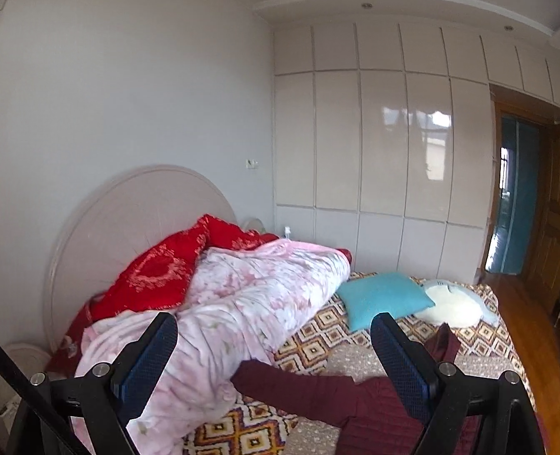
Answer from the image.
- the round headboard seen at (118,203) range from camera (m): 0.99
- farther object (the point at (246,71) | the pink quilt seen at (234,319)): point at (246,71)
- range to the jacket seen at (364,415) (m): 0.56
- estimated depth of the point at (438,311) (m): 0.97
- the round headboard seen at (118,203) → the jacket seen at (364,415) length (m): 1.25
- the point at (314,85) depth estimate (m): 2.11
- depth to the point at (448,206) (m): 1.87
